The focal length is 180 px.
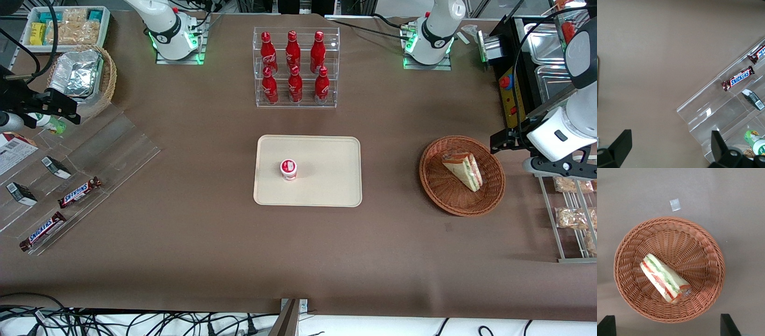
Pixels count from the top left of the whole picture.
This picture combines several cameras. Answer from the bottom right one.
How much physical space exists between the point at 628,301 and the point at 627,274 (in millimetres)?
76

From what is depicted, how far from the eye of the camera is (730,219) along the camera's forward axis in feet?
1.62

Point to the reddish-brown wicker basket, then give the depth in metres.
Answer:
(706, 244), 0.474 metres

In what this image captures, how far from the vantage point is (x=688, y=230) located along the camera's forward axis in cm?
47.0

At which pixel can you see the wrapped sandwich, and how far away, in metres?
(665, 279), 0.431 metres

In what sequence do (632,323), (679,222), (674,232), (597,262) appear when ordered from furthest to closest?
1. (632,323)
2. (597,262)
3. (674,232)
4. (679,222)

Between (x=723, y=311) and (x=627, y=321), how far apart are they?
1.004 feet

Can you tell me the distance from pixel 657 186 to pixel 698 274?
27.0cm

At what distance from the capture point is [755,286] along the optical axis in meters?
0.53

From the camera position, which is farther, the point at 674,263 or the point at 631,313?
the point at 631,313

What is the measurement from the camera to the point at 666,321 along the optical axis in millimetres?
496

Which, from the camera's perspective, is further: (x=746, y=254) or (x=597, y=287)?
(x=597, y=287)

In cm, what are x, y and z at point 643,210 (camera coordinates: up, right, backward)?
(11.6, -10.5, -50.0)

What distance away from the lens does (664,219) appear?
0.45 m

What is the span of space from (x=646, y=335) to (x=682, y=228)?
0.37m

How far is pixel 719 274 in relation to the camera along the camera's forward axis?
46.5cm

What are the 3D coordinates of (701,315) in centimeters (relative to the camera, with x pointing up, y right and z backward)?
(-19.6, 6.3, -55.3)

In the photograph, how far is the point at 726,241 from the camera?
0.51 meters

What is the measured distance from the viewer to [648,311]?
504 millimetres
